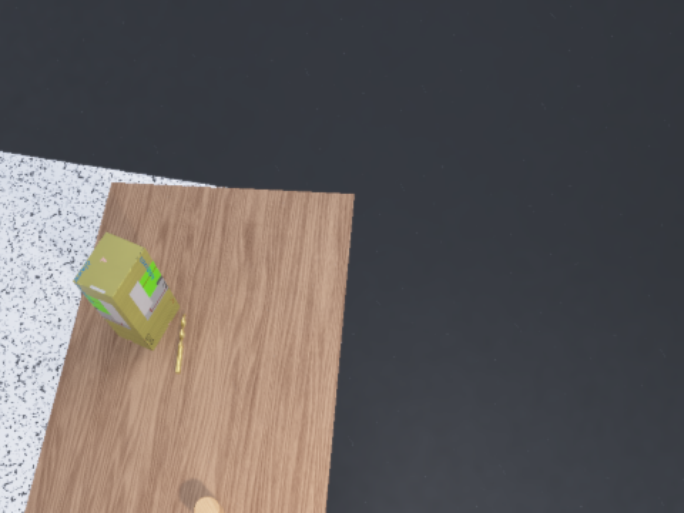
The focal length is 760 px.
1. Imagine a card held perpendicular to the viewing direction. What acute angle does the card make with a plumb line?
63°
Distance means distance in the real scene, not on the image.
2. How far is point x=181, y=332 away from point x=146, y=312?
78 mm
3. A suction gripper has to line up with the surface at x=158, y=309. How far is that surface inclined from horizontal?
90°
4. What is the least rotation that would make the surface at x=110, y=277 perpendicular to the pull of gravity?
0°
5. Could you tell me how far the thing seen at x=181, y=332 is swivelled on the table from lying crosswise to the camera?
89°
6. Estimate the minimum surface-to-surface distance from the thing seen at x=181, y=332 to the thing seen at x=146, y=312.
10 mm
